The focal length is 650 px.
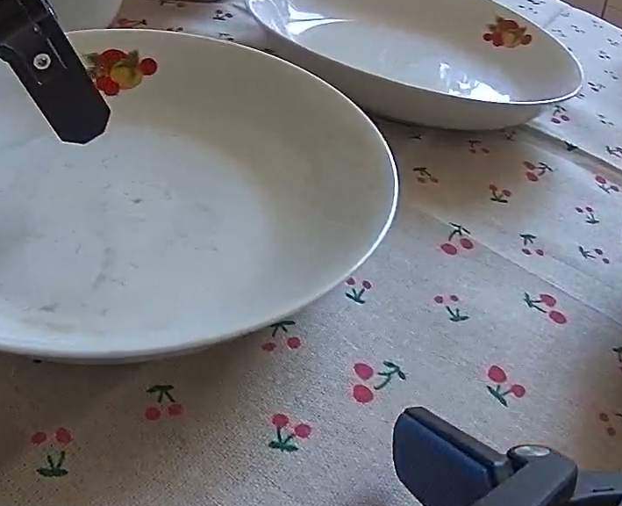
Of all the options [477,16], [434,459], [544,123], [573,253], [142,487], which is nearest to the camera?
[434,459]

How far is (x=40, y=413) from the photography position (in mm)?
153

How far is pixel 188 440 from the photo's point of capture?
0.16 metres

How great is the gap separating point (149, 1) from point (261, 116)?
176 millimetres

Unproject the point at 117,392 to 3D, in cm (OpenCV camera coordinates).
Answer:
(-5.0, 3.7, 16.4)

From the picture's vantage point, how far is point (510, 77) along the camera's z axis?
0.36 meters

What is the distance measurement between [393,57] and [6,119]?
218 mm

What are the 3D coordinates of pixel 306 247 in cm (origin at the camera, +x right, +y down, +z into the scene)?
(-0.1, -0.2, 20.7)

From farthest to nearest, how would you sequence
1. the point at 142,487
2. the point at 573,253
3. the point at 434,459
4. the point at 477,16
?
the point at 477,16
the point at 573,253
the point at 142,487
the point at 434,459

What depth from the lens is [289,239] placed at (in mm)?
215

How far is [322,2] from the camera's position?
37.8 cm

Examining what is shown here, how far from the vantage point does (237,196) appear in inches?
9.33

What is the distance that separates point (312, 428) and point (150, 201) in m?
0.10

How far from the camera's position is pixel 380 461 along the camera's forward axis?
0.538 ft

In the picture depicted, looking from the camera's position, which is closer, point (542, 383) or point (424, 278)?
point (542, 383)

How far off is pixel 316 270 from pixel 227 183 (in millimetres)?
70

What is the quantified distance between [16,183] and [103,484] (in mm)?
128

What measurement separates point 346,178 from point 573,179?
13.6 cm

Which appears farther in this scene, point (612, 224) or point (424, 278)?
point (612, 224)

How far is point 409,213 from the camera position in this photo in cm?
24.9

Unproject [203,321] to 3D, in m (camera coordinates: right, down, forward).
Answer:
(-0.030, 0.019, 0.181)

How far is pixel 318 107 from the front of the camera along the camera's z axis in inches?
9.61

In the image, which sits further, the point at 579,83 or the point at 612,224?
the point at 579,83
